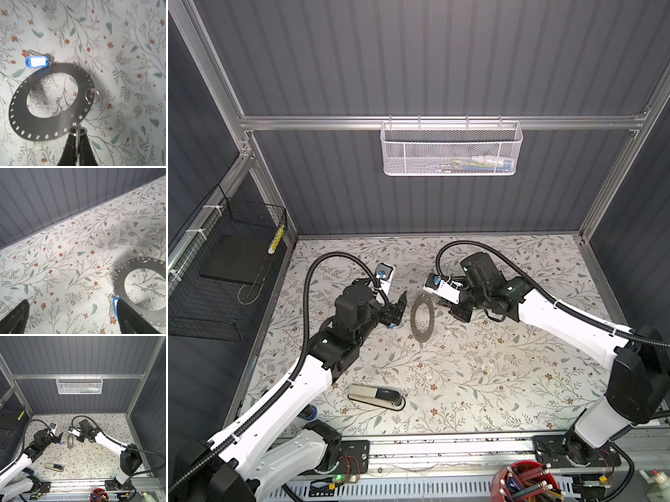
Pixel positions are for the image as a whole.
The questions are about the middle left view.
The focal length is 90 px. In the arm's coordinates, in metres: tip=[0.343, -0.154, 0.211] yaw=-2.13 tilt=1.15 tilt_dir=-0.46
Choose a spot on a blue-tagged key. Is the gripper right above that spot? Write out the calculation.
Blue-tagged key: pixel (112, 307)
Where the gripper would land: (87, 320)
Gap right in the picture ≈ 0.068 m
Gap up in the picture ≈ 0.025 m
Picture right, in the arm's axes = (cos(yaw), sin(yaw)) = (cos(-2.13), sin(-2.13)) = (-0.531, -0.848)
Picture up, in the arm's axes = (-sin(yaw), cos(yaw)) = (0.848, -0.531)
Move = gap right × picture right + gap up × picture up = 0.068 × (-0.531, -0.848) + 0.025 × (0.848, -0.531) = (-0.015, -0.071) m
Target = tip + move = (0.343, -0.154) + (-0.015, -0.071) = (0.328, -0.225) m
Distance to move = √((-0.015)² + (-0.071)²) = 0.073 m
Lined up (within 0.02 m)? 0.073 ≥ 0.02, so no
